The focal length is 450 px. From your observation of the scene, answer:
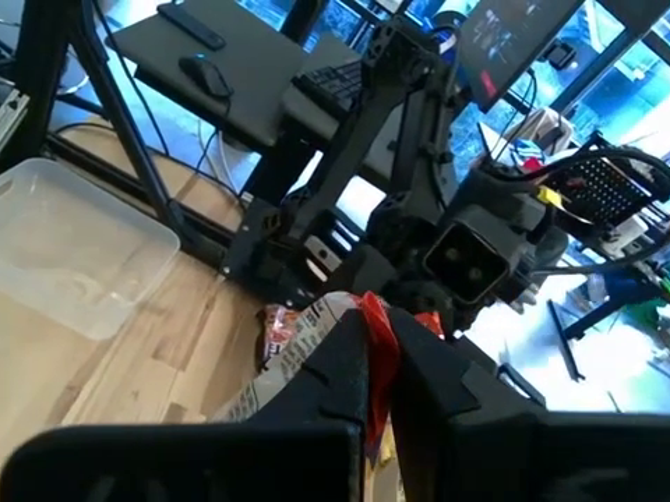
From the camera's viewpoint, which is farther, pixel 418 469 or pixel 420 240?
pixel 420 240

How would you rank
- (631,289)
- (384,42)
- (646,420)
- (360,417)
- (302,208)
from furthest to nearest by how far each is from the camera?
(631,289) > (302,208) > (384,42) > (360,417) > (646,420)

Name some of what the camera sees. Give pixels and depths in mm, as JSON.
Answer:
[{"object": "red-orange packet", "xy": [366, 324], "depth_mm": 95}]

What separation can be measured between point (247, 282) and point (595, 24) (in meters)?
3.619

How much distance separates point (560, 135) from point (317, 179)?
3094 mm

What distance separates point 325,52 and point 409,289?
3.235ft

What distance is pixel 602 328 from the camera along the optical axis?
384.8cm

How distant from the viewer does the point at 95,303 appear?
0.515 meters

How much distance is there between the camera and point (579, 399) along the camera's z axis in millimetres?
2868

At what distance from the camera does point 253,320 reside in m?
0.654

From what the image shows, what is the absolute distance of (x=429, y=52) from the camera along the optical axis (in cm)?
46.0

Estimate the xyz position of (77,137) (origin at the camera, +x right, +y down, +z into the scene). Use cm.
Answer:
(-39.4, -17.4, 68.9)

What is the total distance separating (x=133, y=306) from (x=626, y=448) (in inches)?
21.87

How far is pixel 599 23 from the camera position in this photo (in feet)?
10.506

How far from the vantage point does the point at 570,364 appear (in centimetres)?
312.7

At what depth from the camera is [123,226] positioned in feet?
1.838

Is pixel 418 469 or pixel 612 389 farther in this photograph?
pixel 612 389

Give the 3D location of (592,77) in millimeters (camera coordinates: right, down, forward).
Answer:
(1912, -1291, 3356)
